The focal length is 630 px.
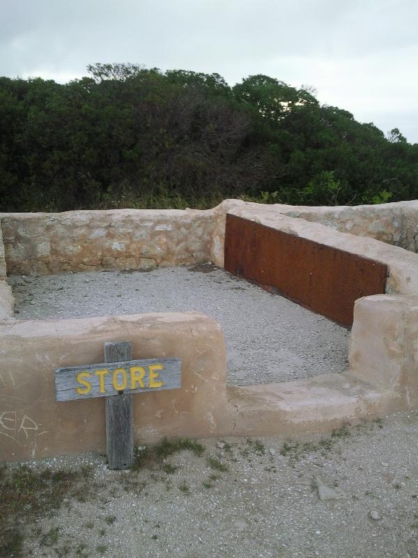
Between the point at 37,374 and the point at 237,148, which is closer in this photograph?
the point at 37,374

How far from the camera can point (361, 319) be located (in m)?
3.85

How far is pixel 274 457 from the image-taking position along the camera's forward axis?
3430mm

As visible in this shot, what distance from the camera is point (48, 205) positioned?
1031cm

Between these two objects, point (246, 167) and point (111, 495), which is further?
point (246, 167)

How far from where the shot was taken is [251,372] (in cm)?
455

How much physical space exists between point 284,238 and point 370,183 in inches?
260

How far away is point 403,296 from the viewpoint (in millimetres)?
3916

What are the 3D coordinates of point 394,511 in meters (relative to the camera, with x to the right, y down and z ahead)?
(0.91, 1.14, 3.07)

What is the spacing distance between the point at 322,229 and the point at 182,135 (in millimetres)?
6089

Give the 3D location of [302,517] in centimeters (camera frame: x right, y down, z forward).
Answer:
(45, 115, 302)

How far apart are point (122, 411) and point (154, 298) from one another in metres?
3.02

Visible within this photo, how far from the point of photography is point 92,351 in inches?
124

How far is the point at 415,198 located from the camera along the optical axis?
1255 centimetres

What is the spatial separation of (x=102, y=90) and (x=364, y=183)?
17.4ft

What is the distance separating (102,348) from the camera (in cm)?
315

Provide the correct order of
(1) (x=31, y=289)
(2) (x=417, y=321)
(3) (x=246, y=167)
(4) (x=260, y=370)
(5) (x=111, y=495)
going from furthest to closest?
(3) (x=246, y=167) > (1) (x=31, y=289) > (4) (x=260, y=370) > (2) (x=417, y=321) > (5) (x=111, y=495)

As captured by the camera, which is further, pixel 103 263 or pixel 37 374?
pixel 103 263

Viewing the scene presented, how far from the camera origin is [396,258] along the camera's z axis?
4.93m

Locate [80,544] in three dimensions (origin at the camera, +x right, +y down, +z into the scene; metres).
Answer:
(-0.56, 1.16, 2.74)

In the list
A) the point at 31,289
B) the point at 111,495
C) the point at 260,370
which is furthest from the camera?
the point at 31,289

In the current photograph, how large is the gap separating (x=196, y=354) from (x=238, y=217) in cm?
383

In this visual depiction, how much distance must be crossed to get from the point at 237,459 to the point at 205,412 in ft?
0.99
